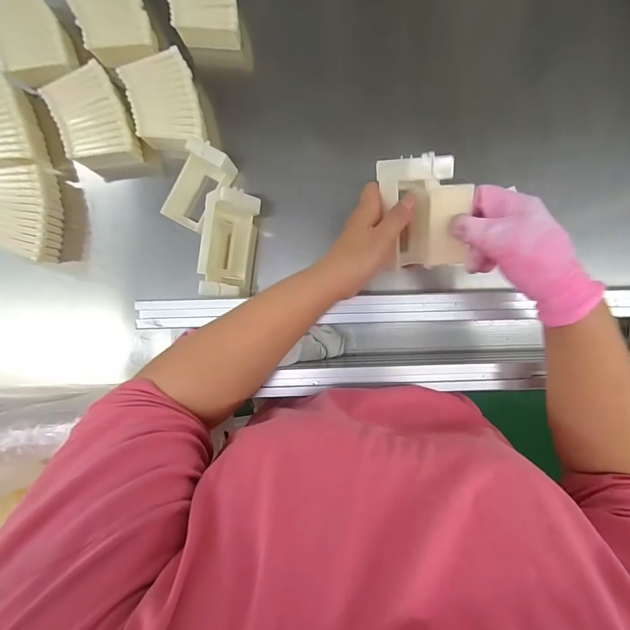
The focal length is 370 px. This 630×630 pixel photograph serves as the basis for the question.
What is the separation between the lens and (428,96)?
0.52 metres

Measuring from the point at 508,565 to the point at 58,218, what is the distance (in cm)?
61.3

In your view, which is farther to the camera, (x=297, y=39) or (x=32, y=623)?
(x=297, y=39)

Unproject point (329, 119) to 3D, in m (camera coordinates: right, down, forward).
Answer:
(0.027, -0.271, 0.518)

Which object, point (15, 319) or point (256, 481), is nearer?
point (256, 481)

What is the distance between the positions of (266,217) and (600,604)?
537 mm

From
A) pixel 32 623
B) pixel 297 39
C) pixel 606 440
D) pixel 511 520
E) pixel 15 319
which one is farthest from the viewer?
pixel 15 319

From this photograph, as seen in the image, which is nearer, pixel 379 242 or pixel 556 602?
pixel 556 602

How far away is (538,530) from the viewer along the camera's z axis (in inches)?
7.66

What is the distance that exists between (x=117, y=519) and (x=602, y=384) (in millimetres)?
350

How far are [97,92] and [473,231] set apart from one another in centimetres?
47.8

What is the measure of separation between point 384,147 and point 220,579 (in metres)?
0.54

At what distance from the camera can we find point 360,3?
46.8cm

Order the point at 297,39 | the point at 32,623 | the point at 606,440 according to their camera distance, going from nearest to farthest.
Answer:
the point at 32,623 < the point at 606,440 < the point at 297,39

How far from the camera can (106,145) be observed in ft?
1.64

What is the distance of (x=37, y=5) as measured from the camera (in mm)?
500

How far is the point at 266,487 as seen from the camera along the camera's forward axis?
207mm

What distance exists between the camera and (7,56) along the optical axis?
0.51m

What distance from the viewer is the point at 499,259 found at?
0.28 meters

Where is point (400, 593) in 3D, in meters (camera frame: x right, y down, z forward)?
(0.044, 0.136, 0.170)

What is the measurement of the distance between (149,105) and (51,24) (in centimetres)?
15.1

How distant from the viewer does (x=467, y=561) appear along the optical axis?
0.18 metres

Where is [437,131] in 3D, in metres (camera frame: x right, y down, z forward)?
(0.186, -0.269, 0.528)
